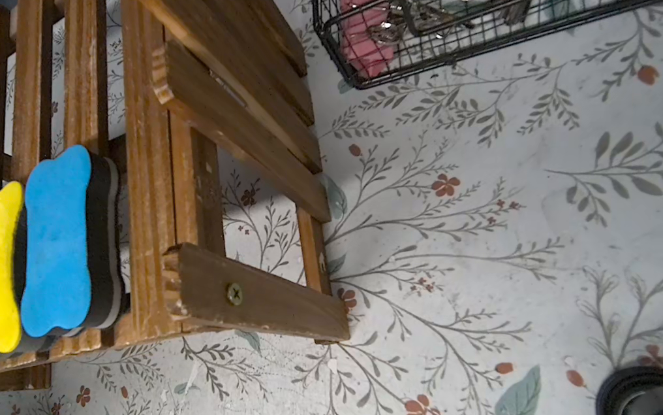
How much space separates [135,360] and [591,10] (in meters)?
0.382

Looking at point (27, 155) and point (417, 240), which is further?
point (417, 240)

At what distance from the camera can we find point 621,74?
282mm

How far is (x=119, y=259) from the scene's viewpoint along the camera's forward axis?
170mm

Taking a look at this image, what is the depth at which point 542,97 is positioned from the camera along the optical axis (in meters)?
0.293

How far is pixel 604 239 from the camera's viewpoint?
0.853 ft

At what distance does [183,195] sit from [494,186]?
0.193m

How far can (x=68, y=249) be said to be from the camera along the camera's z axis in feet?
0.516

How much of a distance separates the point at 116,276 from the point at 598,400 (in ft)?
0.779

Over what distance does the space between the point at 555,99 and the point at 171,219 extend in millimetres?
233

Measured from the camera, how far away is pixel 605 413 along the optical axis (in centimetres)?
23.0

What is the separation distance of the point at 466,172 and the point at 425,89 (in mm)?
63

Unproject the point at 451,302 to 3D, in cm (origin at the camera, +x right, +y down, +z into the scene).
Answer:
(6.8, 5.4, 27.3)

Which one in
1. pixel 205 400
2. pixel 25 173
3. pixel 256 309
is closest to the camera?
pixel 256 309

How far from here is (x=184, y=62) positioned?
17.2cm

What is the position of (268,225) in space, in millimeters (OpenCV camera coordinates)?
(-50, 13, 329)

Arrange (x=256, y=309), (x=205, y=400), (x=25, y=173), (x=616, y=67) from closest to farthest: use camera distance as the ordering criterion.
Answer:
(x=256, y=309), (x=25, y=173), (x=616, y=67), (x=205, y=400)

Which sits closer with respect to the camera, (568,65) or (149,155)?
(149,155)

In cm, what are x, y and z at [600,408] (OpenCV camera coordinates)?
(12.9, 9.4, 23.3)

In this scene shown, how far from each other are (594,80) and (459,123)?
7.1cm

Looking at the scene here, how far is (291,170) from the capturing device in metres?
0.255

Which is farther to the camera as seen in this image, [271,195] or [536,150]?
[271,195]

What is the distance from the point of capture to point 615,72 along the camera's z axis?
0.284m
